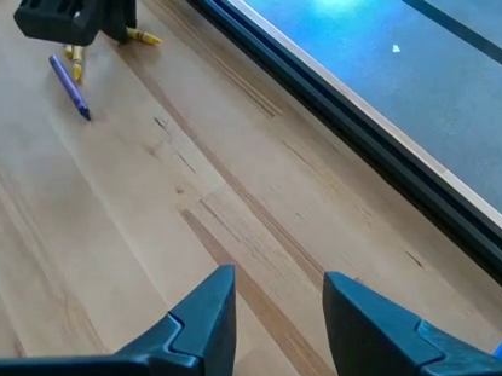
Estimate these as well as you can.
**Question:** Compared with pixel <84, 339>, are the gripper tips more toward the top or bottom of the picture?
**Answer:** Top

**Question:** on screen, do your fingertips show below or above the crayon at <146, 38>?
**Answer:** Below

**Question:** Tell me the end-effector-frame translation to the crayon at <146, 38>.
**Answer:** Left by 115 millimeters / up by 85 millimeters / forward by 322 millimeters

